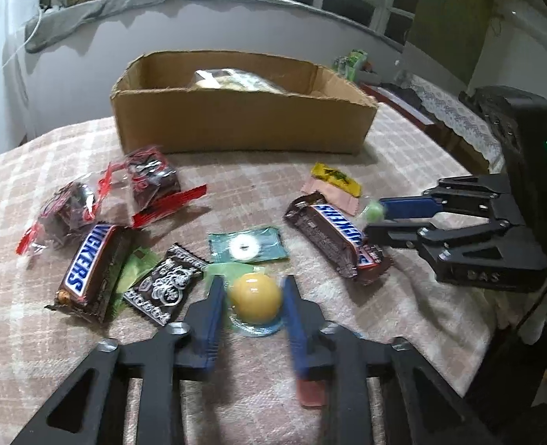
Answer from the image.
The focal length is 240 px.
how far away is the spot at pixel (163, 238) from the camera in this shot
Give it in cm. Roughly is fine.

14cm

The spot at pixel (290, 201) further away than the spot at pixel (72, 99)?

No

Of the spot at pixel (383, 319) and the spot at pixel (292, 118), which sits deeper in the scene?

The spot at pixel (292, 118)

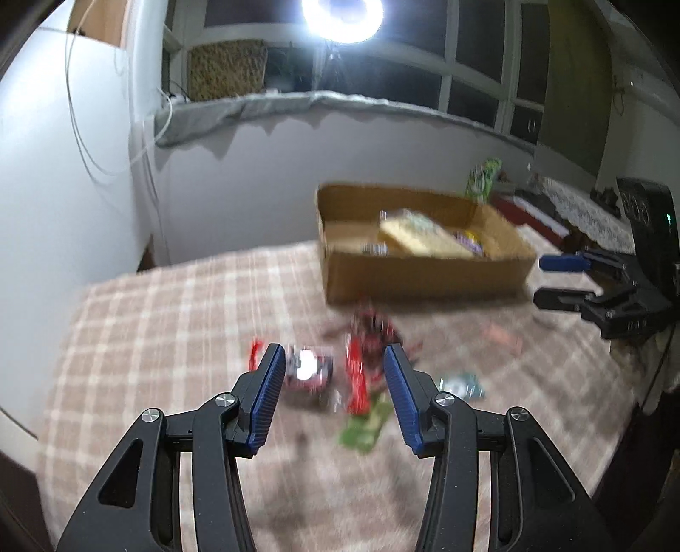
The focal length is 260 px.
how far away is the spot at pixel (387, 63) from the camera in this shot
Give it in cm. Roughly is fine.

112cm

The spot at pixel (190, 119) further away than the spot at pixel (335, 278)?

Yes

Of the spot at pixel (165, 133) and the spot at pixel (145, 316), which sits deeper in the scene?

The spot at pixel (165, 133)

